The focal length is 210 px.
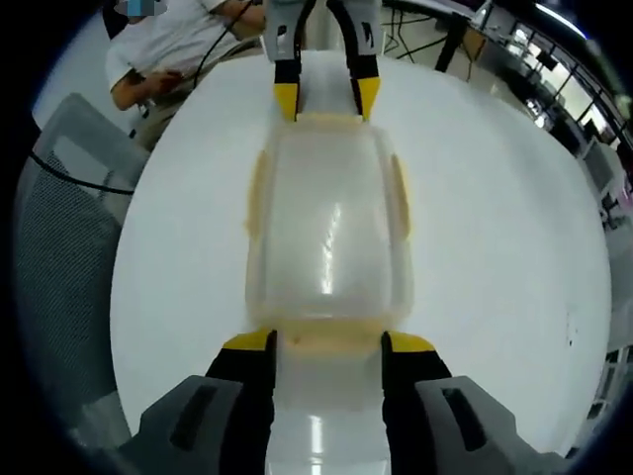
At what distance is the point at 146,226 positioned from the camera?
146mm

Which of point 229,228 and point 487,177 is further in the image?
point 487,177

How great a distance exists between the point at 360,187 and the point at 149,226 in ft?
0.642

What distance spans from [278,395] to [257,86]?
1.073 feet

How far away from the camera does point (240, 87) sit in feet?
0.693

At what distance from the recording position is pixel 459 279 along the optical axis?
137 mm

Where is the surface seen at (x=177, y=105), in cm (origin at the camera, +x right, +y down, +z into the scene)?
(-44.4, -40.6, 41.1)

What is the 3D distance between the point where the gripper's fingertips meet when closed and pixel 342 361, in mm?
25

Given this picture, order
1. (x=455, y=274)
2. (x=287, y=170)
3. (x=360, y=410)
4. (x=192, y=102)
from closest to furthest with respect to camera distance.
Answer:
(x=360, y=410), (x=455, y=274), (x=287, y=170), (x=192, y=102)

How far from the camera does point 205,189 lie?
158 millimetres

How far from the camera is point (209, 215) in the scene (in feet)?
0.491

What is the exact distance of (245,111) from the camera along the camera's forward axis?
19.1 centimetres

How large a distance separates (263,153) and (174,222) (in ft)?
0.328

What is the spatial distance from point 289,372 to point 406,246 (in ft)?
0.391

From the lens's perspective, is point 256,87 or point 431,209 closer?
point 431,209

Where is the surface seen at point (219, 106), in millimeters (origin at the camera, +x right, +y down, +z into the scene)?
(-133, -168, 198)

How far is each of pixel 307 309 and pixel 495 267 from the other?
165 mm

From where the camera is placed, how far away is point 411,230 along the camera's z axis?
149 mm

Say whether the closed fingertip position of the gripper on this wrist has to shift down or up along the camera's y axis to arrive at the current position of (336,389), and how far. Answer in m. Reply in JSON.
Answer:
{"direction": "down", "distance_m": 0.043}

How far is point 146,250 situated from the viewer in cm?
13.9

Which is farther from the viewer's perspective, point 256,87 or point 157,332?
point 256,87

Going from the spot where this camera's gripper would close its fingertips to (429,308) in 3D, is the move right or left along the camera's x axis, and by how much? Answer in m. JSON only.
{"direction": "right", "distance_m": 0.063}

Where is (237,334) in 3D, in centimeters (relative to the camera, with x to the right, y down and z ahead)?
(-5.9, 6.4, 12.3)

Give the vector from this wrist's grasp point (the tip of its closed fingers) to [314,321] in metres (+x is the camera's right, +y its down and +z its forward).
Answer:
(-0.018, -0.004, -0.001)

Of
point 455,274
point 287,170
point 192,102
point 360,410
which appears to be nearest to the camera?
point 360,410

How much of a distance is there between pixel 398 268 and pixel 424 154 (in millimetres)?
118

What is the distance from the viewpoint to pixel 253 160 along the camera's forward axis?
0.547 ft
